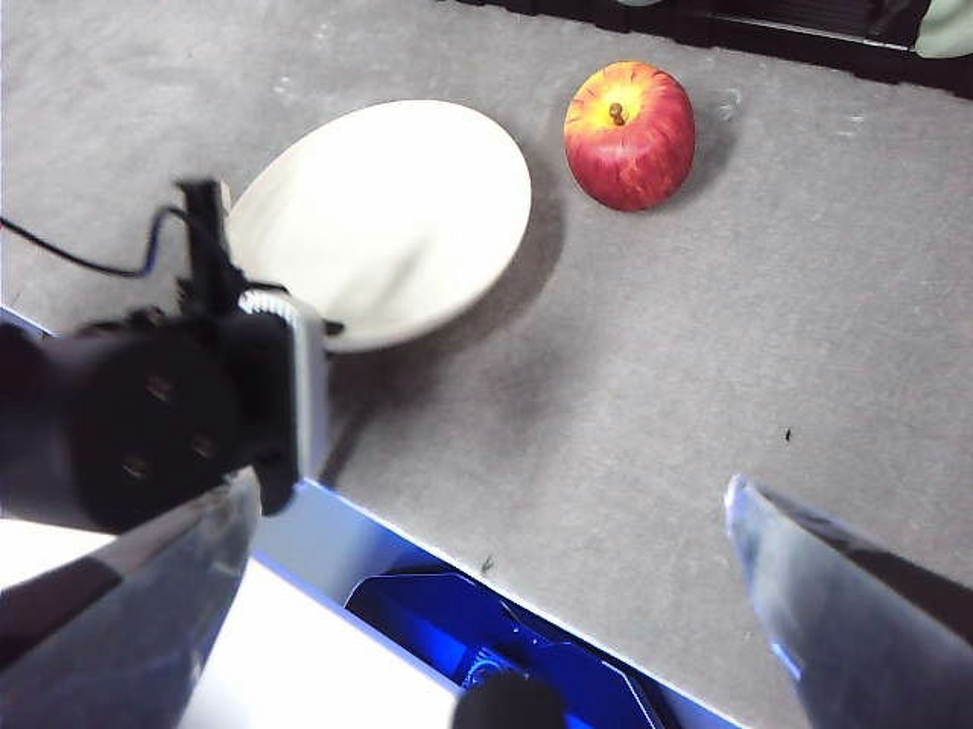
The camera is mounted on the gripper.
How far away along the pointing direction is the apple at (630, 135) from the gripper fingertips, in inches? 9.8 in
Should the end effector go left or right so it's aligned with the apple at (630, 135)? right
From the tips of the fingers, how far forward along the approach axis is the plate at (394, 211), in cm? 34.5 cm
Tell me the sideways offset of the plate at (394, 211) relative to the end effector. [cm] 6.8 cm left
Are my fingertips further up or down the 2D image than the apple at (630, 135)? down
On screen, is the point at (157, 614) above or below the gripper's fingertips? below
